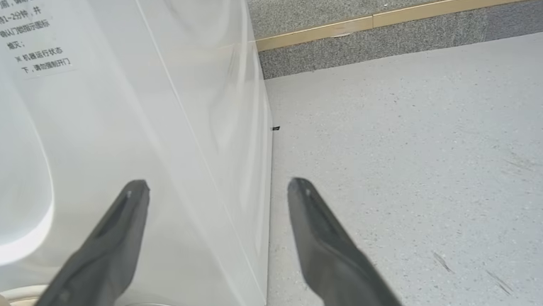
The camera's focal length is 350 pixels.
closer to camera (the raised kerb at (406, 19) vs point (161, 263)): point (161, 263)
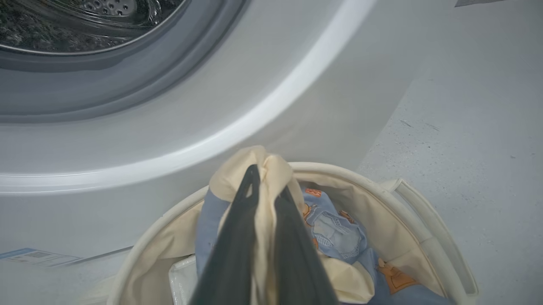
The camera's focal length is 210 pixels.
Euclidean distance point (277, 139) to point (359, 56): 0.106m
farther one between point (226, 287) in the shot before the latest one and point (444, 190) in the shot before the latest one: point (444, 190) in the shot before the latest one
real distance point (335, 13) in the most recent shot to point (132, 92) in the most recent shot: 0.163m
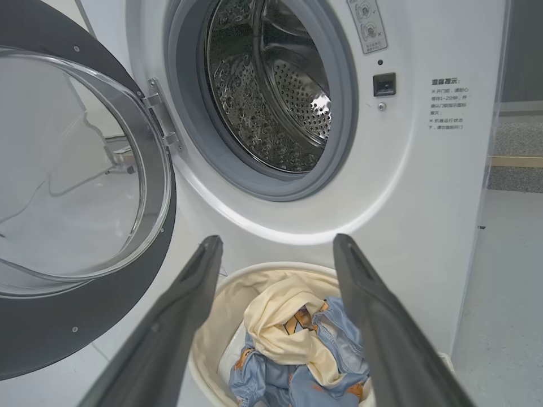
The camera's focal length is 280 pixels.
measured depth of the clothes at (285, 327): 0.376m
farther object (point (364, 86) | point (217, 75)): point (217, 75)
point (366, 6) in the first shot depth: 0.818m
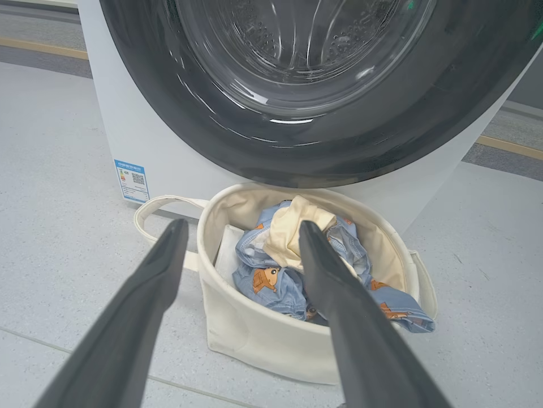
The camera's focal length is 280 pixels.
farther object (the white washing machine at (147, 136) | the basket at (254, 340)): the white washing machine
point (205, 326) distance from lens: 0.492m
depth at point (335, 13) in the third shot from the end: 0.142m
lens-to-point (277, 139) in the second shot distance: 0.218m
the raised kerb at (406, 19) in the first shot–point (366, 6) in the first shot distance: 0.089m
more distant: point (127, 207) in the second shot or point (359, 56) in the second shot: point (127, 207) in the second shot
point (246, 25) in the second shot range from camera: 0.136m
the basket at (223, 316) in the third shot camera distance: 0.485m
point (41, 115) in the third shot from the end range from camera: 0.153m
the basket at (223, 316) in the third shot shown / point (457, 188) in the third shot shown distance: 0.403m
